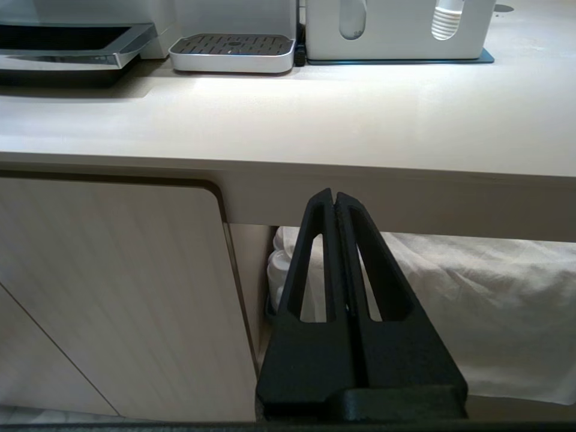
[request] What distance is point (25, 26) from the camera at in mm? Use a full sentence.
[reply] The distance between the lens and point (25, 26) is 623mm.
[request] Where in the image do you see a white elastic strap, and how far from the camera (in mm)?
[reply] I'd need a view that shows the white elastic strap, and this one doesn't.
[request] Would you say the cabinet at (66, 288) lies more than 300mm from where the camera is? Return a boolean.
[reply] true
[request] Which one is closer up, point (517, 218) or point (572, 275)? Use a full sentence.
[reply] Of point (572, 275) and point (517, 218), the one nearer the lens is point (517, 218).
